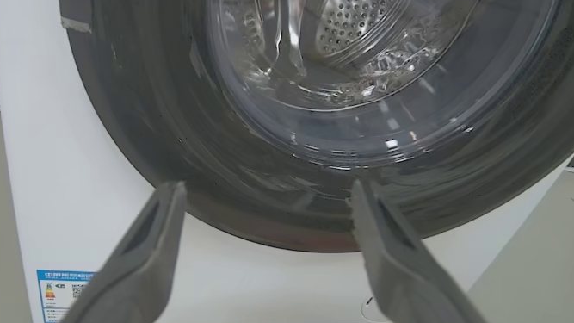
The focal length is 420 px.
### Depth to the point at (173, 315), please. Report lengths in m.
The distance between the camera and the point at (173, 315) comes out to 0.541 m.

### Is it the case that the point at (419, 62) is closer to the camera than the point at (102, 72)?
No

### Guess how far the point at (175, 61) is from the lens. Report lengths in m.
Measured from the camera, the point at (175, 61) is 0.321 m away.

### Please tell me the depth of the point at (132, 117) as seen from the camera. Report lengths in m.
The z-distance from the camera to the point at (132, 117) is 0.327 m.

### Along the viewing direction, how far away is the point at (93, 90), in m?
The range from the camera to the point at (93, 90) is 0.306 m.

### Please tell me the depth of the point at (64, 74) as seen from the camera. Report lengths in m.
The distance between the camera and the point at (64, 74) comes out to 0.318 m.

